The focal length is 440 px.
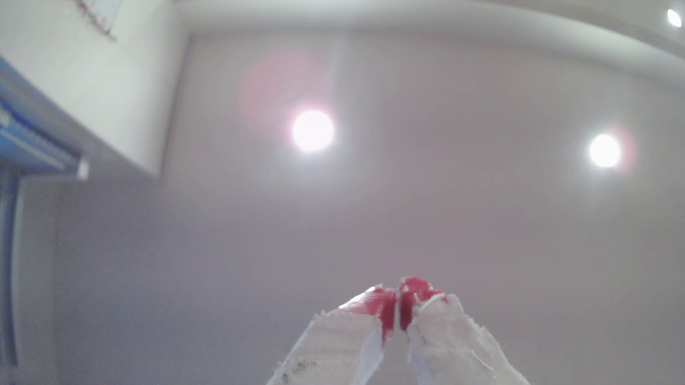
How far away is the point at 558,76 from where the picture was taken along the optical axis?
904mm

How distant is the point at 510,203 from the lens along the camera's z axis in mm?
850

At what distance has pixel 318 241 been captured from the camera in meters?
0.836

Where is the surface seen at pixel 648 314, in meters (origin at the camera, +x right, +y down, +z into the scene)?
(0.698, 0.275, 0.804)

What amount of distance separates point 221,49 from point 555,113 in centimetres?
76.8

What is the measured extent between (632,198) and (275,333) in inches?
33.46

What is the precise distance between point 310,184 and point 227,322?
32.0 cm

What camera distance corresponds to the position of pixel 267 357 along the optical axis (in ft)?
2.608

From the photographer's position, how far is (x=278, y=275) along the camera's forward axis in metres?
0.823

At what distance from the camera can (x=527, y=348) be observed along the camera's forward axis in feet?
2.619

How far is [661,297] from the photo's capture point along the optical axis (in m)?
0.810

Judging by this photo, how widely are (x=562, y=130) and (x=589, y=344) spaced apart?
485 mm

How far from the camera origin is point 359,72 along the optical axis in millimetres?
896

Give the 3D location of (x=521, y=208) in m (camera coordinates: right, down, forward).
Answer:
(0.328, 0.013, 0.849)

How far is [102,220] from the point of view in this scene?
0.833 m

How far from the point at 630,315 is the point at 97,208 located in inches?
49.38

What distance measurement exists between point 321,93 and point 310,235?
29.1cm

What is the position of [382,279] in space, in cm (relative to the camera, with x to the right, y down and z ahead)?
(4.2, 14.7, 82.4)
